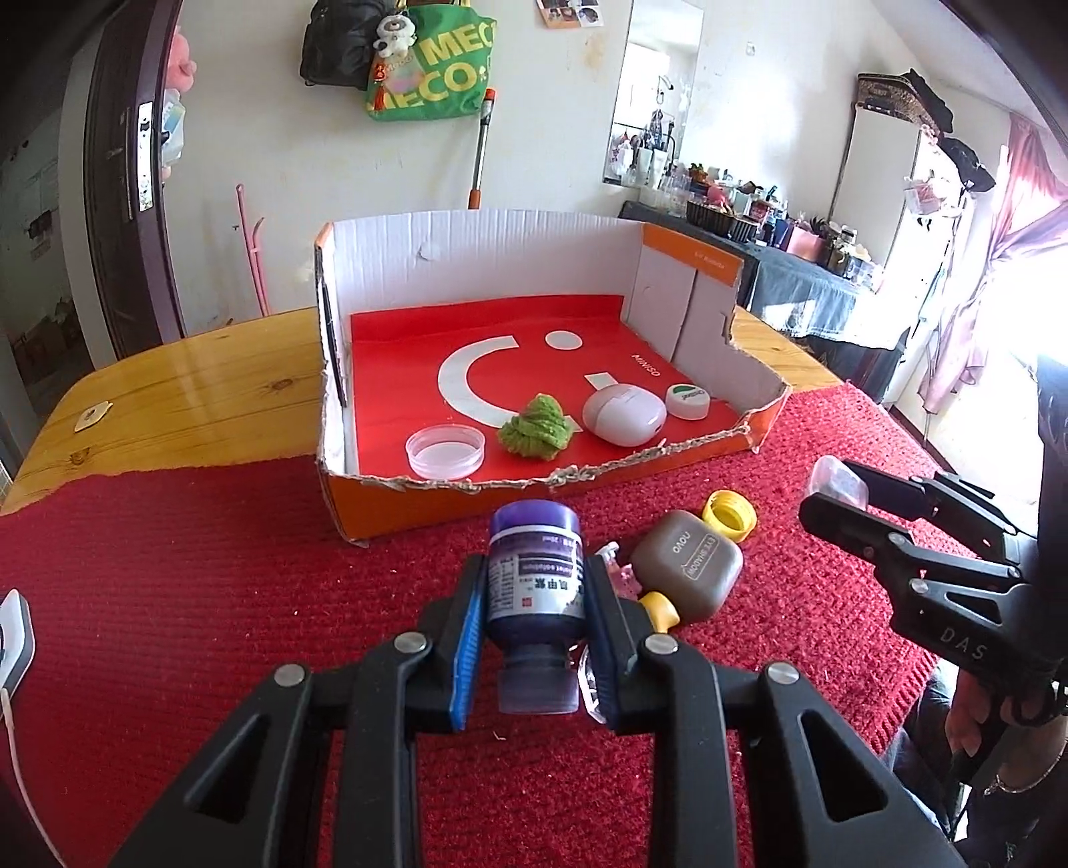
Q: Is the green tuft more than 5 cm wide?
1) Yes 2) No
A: 2
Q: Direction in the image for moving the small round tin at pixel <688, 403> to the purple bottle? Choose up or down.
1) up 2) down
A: 2
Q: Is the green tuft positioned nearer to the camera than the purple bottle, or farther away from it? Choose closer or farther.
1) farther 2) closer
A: 1
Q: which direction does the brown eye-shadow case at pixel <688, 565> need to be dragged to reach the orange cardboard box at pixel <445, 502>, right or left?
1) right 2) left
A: 2
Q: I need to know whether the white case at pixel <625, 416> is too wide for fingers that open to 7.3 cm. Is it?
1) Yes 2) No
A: 2
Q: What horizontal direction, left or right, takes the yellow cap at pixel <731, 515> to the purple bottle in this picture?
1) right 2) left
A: 2
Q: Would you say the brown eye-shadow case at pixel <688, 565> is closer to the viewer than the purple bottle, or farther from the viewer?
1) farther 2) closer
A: 1
